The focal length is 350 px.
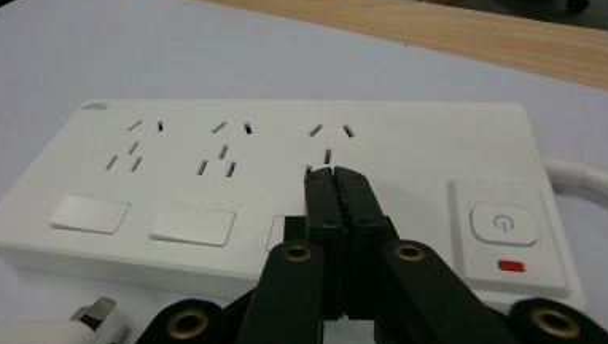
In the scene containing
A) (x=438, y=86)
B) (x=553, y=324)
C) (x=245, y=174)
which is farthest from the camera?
(x=438, y=86)

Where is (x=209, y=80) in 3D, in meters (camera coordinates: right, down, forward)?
(-0.061, -0.059, 0.224)

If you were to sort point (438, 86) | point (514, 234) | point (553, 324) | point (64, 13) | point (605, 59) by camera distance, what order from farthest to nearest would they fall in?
1. point (64, 13)
2. point (605, 59)
3. point (438, 86)
4. point (514, 234)
5. point (553, 324)

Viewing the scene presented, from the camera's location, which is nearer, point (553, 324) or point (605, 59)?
point (553, 324)

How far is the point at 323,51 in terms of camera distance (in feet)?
0.742

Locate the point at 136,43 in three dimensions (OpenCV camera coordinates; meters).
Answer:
(-0.132, -0.100, 0.270)

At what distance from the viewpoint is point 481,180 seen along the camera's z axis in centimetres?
11.8

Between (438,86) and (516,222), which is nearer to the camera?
(516,222)

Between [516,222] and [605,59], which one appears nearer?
[516,222]

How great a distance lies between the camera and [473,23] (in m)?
0.264

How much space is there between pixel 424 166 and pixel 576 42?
0.645 feet

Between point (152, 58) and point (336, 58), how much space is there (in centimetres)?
13.6

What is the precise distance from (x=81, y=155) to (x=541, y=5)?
1.655 meters

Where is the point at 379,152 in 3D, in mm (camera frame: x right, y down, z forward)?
(29, -8, 133)

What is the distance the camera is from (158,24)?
28.6cm

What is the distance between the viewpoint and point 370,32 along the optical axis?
27.3cm

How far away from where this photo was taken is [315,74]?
212 millimetres

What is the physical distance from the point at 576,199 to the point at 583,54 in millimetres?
143

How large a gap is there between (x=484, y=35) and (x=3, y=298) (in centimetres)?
31.7

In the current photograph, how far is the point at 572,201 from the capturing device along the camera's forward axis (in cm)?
13.6

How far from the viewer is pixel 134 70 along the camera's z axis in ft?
0.805

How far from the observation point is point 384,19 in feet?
0.928

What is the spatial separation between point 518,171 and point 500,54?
15.3 cm
